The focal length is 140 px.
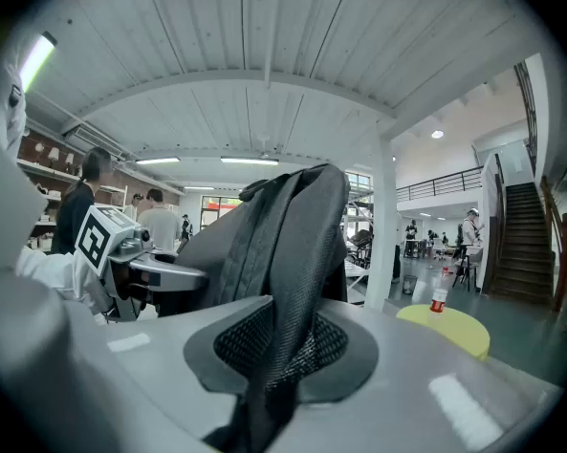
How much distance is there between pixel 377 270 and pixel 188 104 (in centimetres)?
350.2

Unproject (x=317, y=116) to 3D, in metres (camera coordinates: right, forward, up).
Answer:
(0.502, 1.754, 1.613)

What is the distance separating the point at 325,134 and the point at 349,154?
69.1cm

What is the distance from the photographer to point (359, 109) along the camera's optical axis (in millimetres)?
1471

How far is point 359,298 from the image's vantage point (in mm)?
2042

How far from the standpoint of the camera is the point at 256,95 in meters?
1.413

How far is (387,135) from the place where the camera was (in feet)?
5.140

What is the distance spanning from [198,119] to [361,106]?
93.76 inches

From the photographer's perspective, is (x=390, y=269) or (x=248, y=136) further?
(x=248, y=136)

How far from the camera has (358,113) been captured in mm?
1550

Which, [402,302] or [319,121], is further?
[319,121]

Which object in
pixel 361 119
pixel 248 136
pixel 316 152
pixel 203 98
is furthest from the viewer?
pixel 316 152

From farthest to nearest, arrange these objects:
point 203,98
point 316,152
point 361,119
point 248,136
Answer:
point 316,152, point 248,136, point 361,119, point 203,98

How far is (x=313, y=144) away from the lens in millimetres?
2542

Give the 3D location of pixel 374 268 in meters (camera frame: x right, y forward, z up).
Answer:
(1.248, 1.752, -0.579)

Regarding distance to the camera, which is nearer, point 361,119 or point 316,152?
point 361,119

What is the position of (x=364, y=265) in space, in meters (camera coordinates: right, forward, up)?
(1.519, 2.442, -0.733)

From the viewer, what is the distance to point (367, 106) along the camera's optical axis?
4.005ft

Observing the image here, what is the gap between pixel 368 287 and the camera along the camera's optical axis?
5.946 feet

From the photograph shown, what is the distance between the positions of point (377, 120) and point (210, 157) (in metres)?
3.210

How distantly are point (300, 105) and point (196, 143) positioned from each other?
2.248 meters

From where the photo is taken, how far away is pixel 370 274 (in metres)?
1.809

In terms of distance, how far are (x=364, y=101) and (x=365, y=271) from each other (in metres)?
2.293
